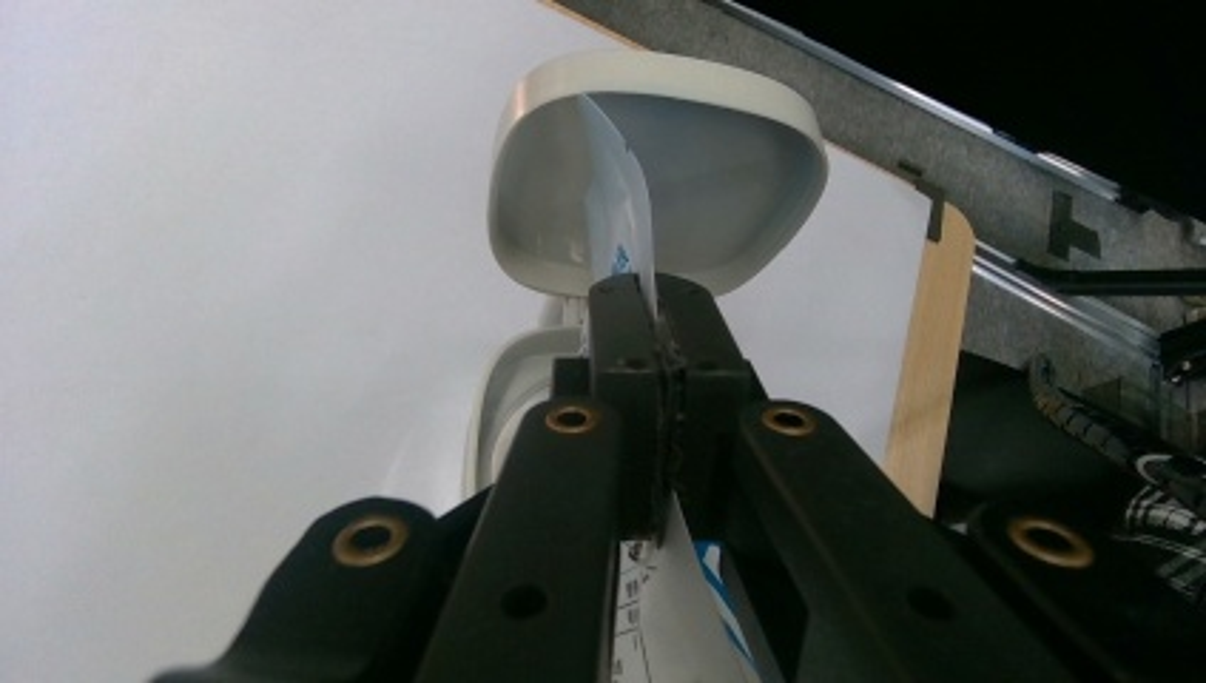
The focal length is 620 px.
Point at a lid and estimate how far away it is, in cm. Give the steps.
Position in the image: (718, 129)
Opposite edges: (493, 172), (826, 172)
Size in the image = 826 - 493 = 333 px
True size ≈ 7.2 cm
Depth = focal length × true size / size in the image = 620 × 7.2 / 333 = 13.4 cm
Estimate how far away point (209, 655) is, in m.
0.212
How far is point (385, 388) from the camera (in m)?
0.262
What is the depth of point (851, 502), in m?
0.064
